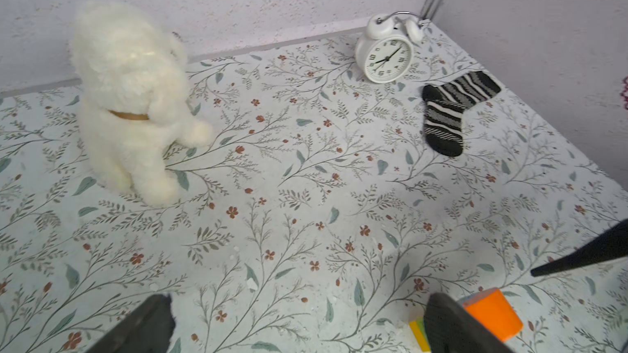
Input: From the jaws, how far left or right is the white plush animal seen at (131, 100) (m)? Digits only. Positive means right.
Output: -0.175
